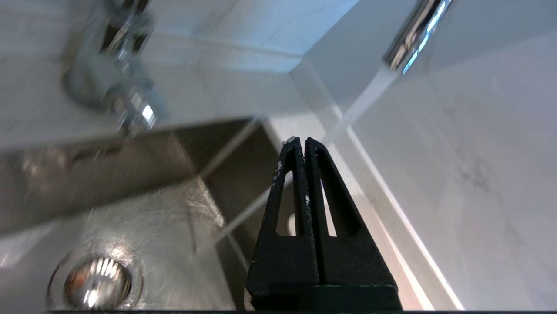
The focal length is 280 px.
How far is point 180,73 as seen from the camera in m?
0.447

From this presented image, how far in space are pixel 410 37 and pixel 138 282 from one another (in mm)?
493

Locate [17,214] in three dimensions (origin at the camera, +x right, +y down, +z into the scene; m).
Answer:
(-0.337, 0.068, 0.359)

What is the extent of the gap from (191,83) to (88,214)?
0.890 feet

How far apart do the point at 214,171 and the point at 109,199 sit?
190mm

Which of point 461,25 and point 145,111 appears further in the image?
point 461,25

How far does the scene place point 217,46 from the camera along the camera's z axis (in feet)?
1.548

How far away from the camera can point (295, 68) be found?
61.6 centimetres

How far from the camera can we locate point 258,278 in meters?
0.071

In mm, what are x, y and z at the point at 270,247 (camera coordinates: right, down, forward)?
(-3, 24, 79)

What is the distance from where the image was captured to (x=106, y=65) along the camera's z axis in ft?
0.842

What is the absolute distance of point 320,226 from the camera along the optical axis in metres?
0.086

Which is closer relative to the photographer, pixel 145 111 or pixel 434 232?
pixel 145 111

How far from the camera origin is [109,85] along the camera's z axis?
10.08 inches

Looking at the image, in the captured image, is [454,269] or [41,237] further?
[454,269]

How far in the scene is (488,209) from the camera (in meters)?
0.489

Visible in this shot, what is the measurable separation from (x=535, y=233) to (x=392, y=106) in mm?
313
